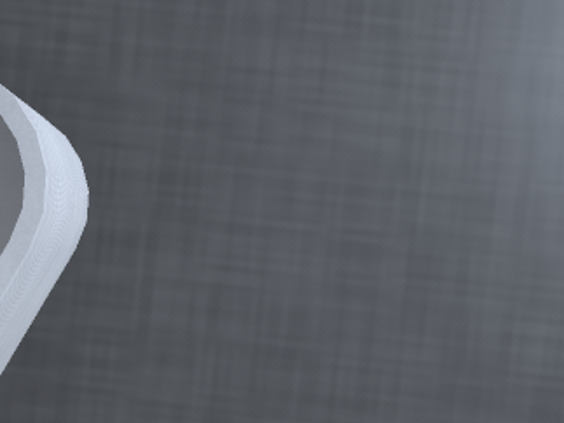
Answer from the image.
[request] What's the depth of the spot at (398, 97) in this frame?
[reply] 24.4cm
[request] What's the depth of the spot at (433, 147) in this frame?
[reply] 24.4cm
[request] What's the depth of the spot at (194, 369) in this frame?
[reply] 23.6cm
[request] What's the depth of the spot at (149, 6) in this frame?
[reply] 23.9cm
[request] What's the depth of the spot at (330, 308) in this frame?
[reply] 24.0cm
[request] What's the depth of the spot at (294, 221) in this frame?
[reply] 24.0cm
